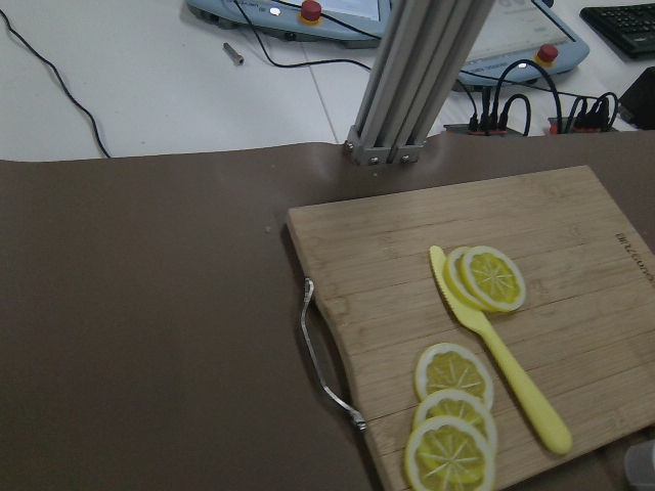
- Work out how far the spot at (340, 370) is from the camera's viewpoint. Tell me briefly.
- 14.1 inches or so.
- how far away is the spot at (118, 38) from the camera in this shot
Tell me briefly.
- Depth: 25.1 inches.
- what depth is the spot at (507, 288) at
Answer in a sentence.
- I'd say 15.7 inches.
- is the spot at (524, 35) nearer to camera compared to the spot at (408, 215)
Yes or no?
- no
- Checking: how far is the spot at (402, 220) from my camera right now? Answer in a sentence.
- The spot at (402, 220) sits about 16.6 inches away.
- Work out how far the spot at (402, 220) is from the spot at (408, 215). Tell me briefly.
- Best guess: 0.3 inches.
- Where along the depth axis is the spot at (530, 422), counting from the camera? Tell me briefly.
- Close to 13.6 inches.
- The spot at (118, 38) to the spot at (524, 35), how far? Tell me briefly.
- Approximately 23.7 inches.
